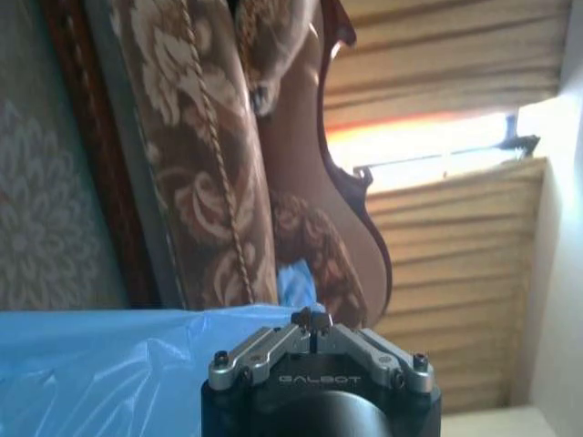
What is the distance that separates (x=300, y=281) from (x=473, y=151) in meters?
1.82

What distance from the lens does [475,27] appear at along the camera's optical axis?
6.754 ft

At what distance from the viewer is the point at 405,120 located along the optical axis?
7.185 feet

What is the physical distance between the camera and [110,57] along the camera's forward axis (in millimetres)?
656

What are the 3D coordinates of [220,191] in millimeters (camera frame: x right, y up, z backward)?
(-172, 53, -680)

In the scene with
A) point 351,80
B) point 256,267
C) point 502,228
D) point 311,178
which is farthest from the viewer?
point 502,228

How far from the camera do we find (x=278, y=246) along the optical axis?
135.1 centimetres

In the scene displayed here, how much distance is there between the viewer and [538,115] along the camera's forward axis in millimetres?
2278

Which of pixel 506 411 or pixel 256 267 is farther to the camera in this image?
pixel 506 411

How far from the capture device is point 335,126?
7.129ft

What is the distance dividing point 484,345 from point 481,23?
215.2 cm

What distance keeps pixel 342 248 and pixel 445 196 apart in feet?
4.22

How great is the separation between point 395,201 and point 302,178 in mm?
1105

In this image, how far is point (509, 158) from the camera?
233.6 cm

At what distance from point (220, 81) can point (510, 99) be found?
94.96 inches

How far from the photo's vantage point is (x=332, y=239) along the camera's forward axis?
4.899 feet

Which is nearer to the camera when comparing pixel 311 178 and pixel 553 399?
pixel 311 178

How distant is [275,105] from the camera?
52.87 inches

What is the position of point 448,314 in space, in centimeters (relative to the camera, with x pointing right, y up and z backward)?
(141.3, -64.1, -273.3)

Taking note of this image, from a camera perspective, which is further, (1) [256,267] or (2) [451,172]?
(2) [451,172]

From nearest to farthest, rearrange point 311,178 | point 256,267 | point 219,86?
point 219,86 < point 256,267 < point 311,178

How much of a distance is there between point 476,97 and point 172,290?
2318 mm

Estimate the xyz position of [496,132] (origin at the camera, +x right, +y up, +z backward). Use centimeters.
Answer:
(154.6, 51.9, -226.7)
